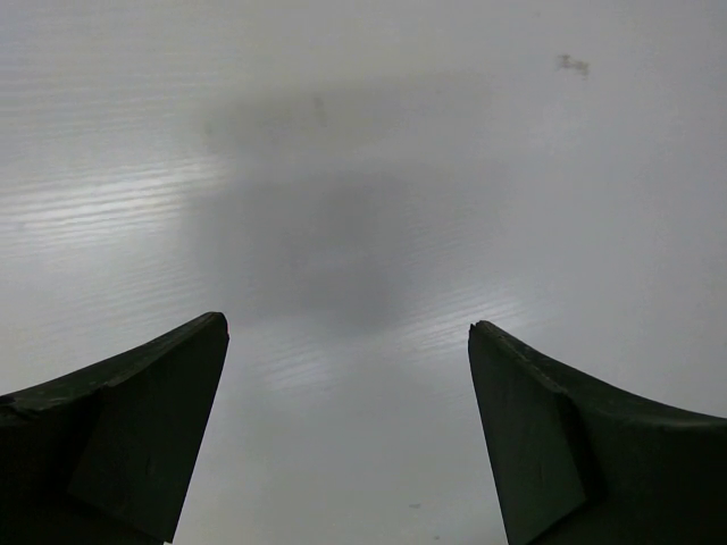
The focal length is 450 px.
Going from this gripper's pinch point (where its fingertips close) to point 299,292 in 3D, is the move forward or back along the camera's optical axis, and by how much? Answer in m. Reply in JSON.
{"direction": "forward", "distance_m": 0.132}

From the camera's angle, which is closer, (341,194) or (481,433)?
(341,194)

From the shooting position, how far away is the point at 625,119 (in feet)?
1.033

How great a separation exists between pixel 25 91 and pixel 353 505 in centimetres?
32.7

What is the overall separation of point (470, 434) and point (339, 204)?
0.667 ft

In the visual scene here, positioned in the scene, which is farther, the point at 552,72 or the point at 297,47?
the point at 552,72

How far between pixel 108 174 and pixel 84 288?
0.066m

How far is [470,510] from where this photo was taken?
36.0cm

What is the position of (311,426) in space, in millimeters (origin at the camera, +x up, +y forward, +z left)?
(-103, 305, 36)

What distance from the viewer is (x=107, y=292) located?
252 mm

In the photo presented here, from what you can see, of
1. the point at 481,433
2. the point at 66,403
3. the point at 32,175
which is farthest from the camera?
the point at 481,433

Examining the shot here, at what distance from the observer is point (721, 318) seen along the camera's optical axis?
0.385 meters

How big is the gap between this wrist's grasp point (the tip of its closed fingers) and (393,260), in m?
0.148

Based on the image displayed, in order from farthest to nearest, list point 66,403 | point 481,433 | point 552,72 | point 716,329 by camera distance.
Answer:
1. point 716,329
2. point 481,433
3. point 552,72
4. point 66,403

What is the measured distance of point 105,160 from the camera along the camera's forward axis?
0.777 ft

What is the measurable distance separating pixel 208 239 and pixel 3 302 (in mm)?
113

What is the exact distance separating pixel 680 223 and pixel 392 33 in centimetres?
26.9

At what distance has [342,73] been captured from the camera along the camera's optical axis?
0.848ft

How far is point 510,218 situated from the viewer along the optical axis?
0.308 meters

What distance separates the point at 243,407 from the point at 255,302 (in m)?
0.071

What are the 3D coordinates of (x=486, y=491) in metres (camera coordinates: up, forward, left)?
(-0.174, 0.360, -0.100)

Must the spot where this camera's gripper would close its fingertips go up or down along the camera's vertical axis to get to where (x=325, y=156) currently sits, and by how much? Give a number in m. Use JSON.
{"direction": "up", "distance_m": 0.089}

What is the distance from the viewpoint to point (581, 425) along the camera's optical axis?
0.237 feet

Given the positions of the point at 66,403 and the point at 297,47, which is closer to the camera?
the point at 66,403

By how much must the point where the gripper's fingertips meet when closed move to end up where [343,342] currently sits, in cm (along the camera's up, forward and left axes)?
(-2.7, 14.8, 0.7)

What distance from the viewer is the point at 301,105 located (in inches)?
10.10

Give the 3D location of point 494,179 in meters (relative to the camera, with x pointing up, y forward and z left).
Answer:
(0.065, 0.299, -0.088)
